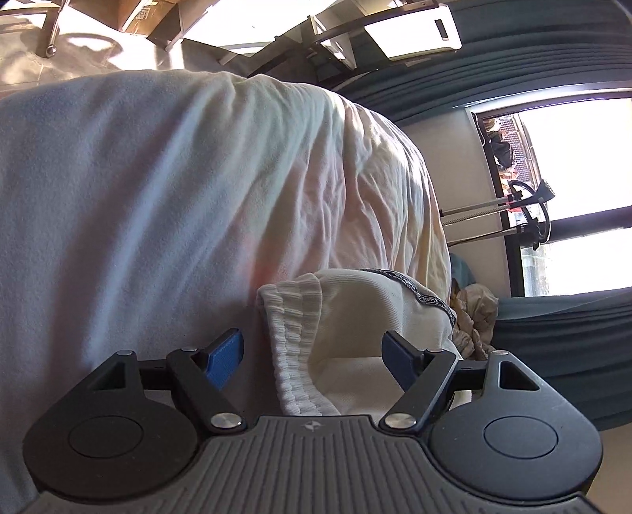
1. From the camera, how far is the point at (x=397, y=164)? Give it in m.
About 0.395 meters from the camera.
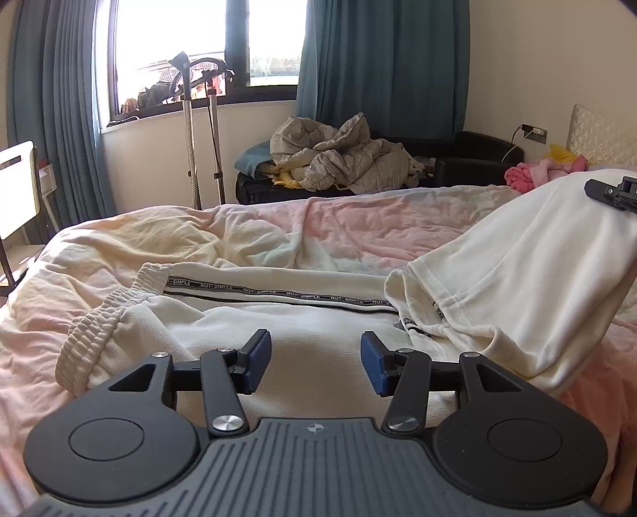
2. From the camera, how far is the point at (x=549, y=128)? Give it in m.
About 1.131 meters from the camera.
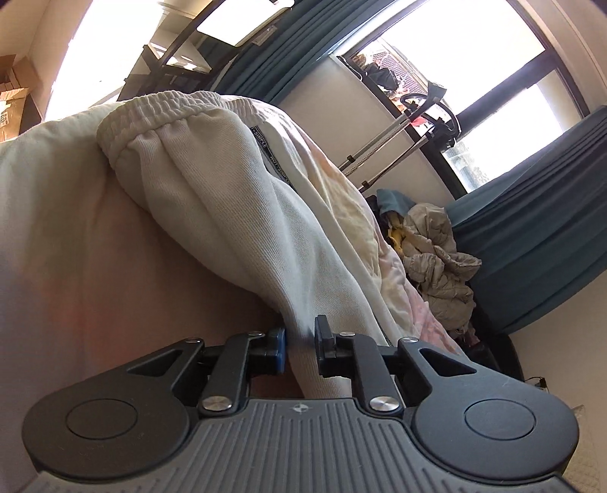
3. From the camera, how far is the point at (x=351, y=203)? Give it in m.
About 0.493 meters from the camera.
